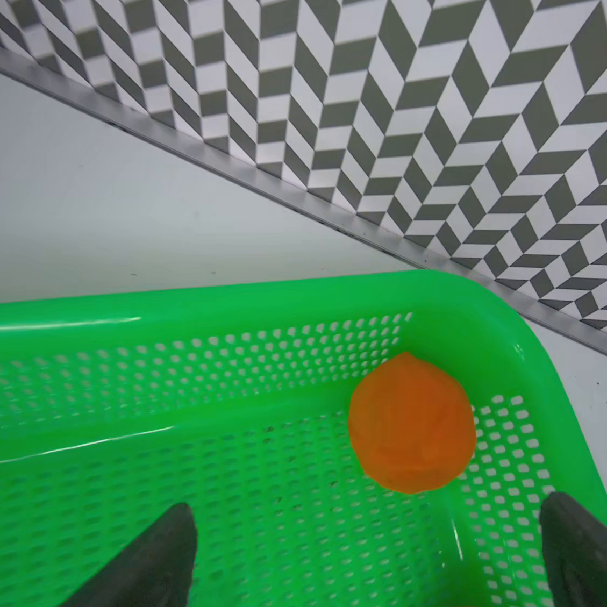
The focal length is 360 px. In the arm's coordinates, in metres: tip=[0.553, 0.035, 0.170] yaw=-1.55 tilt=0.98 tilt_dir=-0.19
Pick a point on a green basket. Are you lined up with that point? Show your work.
Green basket: at (137, 309)
Spot straight below the gripper: (272, 512)
Error right in the picture ≈ -0.073 m
Error up in the picture ≈ 0.069 m
Picture right, in the arm's axes = (cos(yaw), sin(yaw)) = (cos(-1.55), sin(-1.55)) = (0.021, -1.000)
Picture up, in the arm's axes = (-sin(yaw), cos(yaw)) = (1.000, 0.021)
Move = error right × picture right + error up × picture up = -0.073 × (0.021, -1.000) + 0.069 × (1.000, 0.021) = (0.067, 0.074) m
Target = tip + move = (0.553, 0.035) + (0.067, 0.074) = (0.620, 0.109) m
Distance to move = √(0.067² + 0.074²) = 0.100 m
Lined up (within 0.02 m)? 0.100 ≥ 0.02, so no
